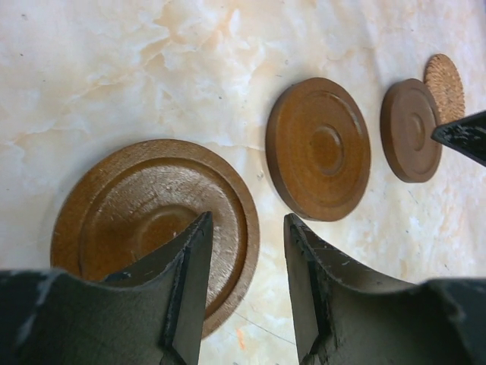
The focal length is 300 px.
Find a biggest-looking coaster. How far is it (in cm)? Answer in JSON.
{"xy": [140, 197], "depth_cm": 14.5}
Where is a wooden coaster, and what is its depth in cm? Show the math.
Pixel: (317, 142)
Edge pixels: (318, 77), (318, 219)
Apparent size = 219 − 77 = 142 px
Actual size ≈ 10.5 cm
Distance = focal length × actual size ÷ apparent size = 300 × 10.5 ÷ 142 = 22.2 cm
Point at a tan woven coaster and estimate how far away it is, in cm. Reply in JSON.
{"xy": [443, 79], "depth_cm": 36.3}
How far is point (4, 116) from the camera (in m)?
0.12
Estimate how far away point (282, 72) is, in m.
0.21
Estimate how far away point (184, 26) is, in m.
0.17
